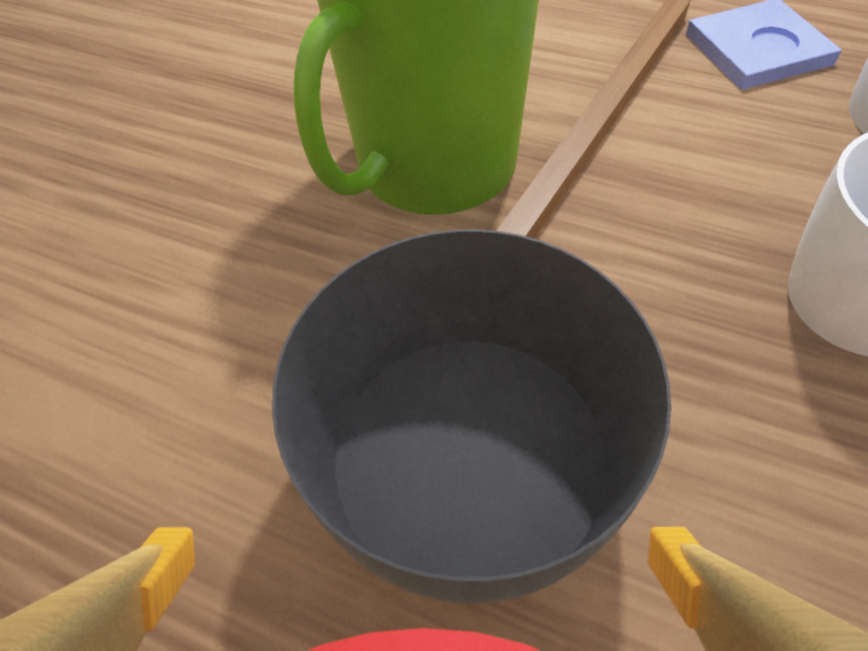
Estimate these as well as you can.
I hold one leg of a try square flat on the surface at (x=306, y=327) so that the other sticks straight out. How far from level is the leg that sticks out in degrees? 0
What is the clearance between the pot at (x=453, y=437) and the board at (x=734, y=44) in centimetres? 21.9
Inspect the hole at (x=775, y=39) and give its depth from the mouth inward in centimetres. 0.4
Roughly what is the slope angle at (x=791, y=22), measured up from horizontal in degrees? 0
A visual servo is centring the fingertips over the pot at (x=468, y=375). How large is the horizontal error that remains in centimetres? 6.1
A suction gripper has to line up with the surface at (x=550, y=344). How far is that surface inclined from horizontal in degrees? 75
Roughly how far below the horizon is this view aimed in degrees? 56
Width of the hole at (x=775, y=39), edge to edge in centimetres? 2.7
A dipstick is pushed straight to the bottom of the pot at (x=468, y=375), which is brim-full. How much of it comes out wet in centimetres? 6.1
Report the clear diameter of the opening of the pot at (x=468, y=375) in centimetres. 12.0
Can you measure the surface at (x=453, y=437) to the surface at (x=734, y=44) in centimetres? 30.0
